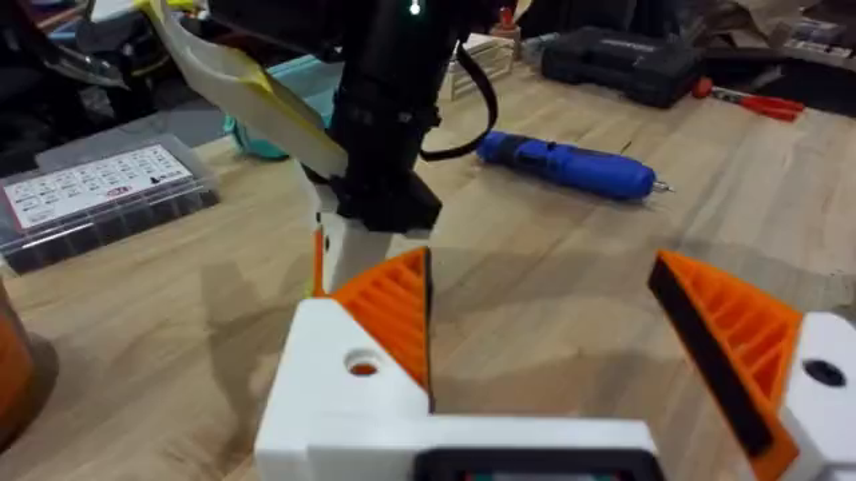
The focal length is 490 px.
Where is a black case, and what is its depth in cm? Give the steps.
Pixel: (644, 66)
Edge pixels: (545, 50), (696, 80)
Span in the image = sqrt((696 - 545)^2 + (80 - 50)^2) = 154 px
Real span: about 24.9 cm
Distance = focal length * real span / span in the image = 490 * 24.9 / 154 = 79.2 cm
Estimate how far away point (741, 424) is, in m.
0.124
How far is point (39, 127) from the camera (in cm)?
236.0
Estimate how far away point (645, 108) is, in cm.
76.6
